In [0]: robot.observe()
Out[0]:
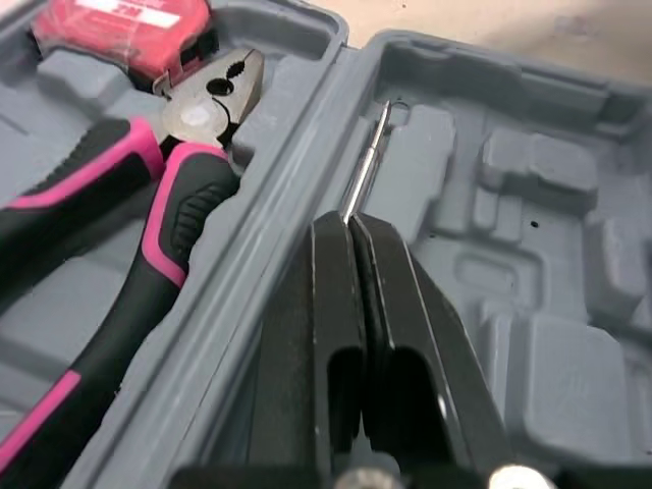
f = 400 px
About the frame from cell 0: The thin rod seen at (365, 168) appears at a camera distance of 119 millimetres.
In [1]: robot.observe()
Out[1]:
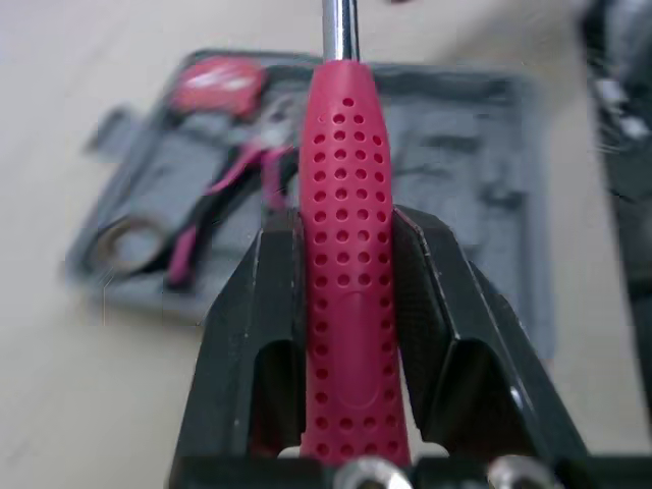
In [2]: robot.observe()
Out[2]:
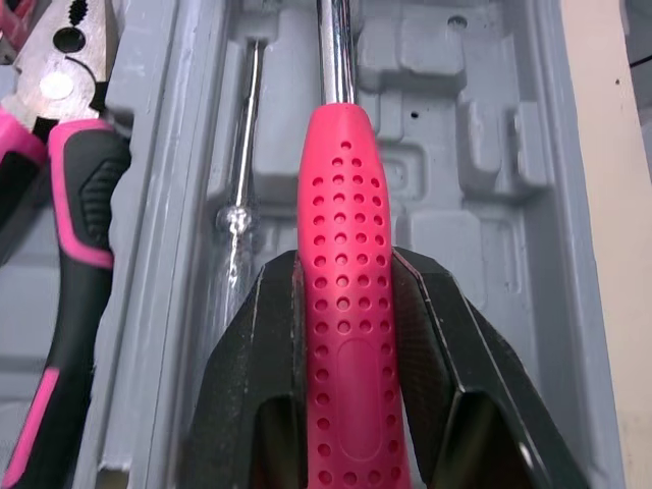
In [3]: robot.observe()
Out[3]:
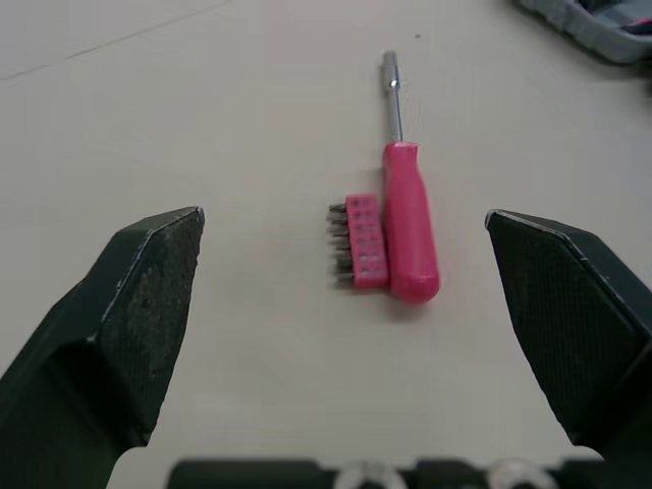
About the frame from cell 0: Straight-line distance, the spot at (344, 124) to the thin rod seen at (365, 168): 14 millimetres.
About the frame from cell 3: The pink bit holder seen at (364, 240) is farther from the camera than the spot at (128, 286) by 137 millimetres.
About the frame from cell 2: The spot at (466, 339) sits 62 millimetres from the camera.
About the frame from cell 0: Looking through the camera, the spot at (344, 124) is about 118 millimetres away.
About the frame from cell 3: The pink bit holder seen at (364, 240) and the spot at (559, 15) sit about 235 millimetres from each other.
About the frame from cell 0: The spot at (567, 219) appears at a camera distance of 123 millimetres.
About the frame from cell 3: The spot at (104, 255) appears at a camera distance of 66 millimetres.
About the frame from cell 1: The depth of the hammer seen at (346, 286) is 81 millimetres.
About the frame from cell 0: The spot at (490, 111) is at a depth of 148 millimetres.
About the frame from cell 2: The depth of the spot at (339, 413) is 78 millimetres.
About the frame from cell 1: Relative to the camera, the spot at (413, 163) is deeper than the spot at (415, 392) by 209 millimetres.
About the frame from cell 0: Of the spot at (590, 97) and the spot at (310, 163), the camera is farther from the spot at (590, 97).
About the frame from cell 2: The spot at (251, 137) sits 115 millimetres from the camera.
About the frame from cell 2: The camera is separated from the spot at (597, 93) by 157 millimetres.
